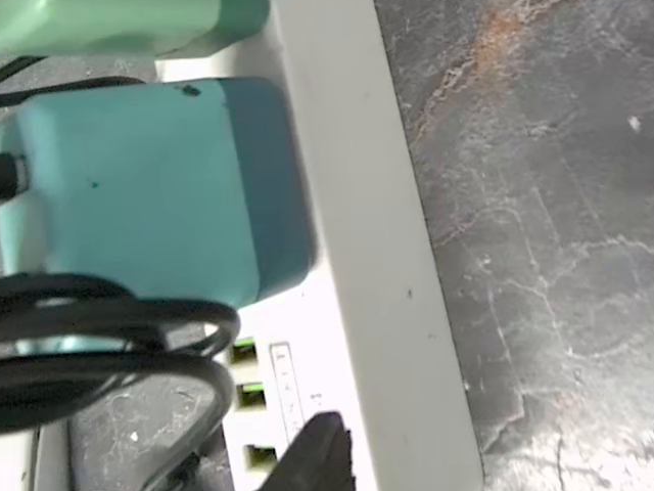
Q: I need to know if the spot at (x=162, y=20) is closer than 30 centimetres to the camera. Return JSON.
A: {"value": true}
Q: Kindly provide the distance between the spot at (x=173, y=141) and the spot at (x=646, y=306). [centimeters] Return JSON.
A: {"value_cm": 9.3}
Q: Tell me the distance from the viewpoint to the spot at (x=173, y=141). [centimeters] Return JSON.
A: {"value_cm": 13.0}
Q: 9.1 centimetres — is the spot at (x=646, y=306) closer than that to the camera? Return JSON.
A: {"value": false}
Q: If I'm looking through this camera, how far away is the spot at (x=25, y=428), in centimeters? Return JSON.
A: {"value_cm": 12.0}
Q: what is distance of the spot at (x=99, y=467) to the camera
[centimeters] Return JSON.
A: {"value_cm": 31.8}
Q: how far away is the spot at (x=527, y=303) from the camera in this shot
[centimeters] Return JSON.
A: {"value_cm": 15.1}
